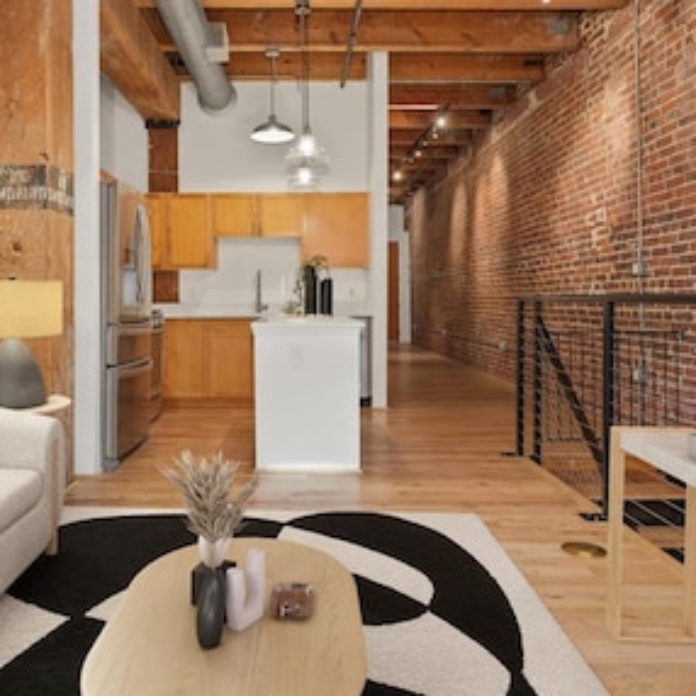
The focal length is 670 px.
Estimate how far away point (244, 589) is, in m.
1.597
